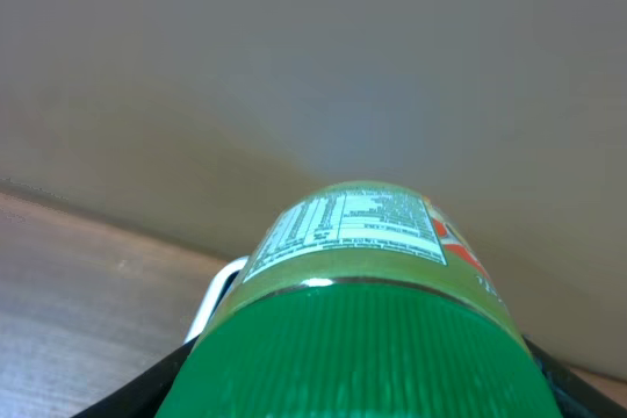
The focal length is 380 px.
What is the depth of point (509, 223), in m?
0.26
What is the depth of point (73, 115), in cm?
28.1
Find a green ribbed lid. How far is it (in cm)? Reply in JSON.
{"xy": [338, 350], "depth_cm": 5.5}
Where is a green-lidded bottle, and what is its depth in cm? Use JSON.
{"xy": [361, 329], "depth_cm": 5.8}
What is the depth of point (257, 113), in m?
0.25
